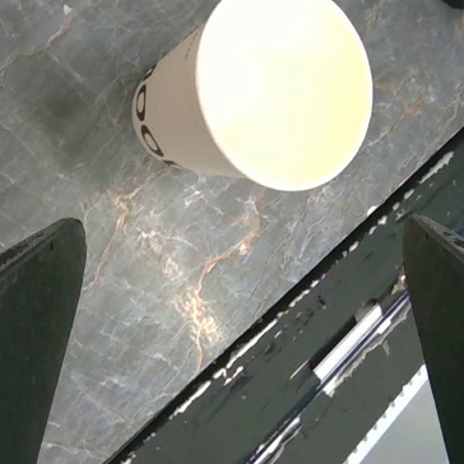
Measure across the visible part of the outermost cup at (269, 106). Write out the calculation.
True span ≈ 8.5 cm
Endpoints: (195, 30), (335, 175)
Span in the image = √((335 - 195)² + (175 - 30)²) = 202 px
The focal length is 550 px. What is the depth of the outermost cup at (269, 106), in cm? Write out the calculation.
Depth = focal length · true span / span in the image = 550 · 8.5 / 202 = 23.1 cm
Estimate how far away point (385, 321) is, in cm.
39.5
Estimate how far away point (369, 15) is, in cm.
40.6
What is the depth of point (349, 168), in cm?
38.8
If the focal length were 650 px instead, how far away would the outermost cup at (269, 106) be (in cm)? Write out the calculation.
Depth = focal length · true span / span in the image = 650 · 8.5 / 202 = 27.4 cm
